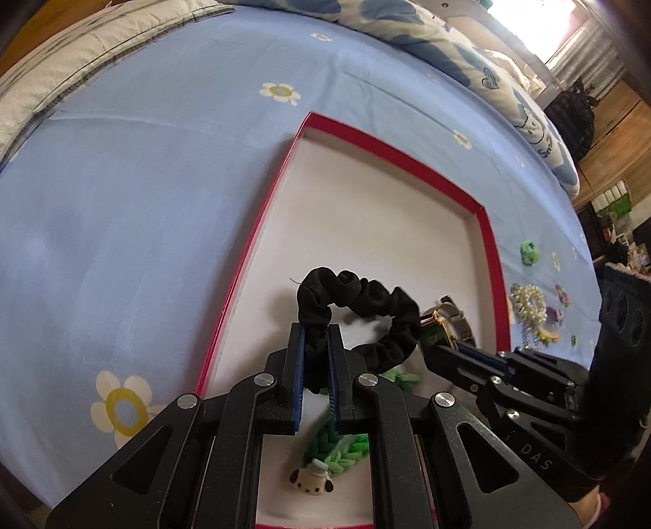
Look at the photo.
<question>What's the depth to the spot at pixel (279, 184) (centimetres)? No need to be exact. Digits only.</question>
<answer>17</answer>
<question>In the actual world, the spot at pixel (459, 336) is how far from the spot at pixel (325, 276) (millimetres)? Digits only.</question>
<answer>116</answer>
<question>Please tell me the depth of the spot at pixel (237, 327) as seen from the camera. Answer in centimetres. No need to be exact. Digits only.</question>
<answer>13</answer>
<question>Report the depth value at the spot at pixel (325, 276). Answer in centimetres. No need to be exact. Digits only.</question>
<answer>13</answer>
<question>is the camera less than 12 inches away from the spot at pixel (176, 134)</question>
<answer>Yes.</answer>
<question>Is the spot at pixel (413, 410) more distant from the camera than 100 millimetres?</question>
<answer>No.</answer>
